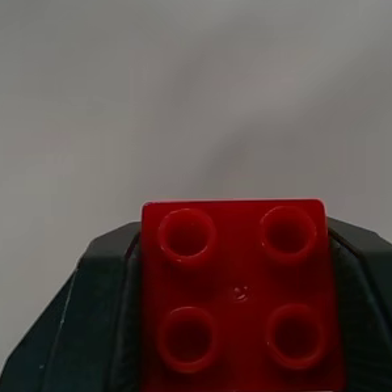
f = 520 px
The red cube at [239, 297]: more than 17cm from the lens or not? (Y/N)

N

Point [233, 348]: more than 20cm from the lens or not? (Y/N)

N

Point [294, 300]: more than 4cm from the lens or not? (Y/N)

Y

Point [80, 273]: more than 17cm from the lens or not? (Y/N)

N

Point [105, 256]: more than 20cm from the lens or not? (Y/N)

N

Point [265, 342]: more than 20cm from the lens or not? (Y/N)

N

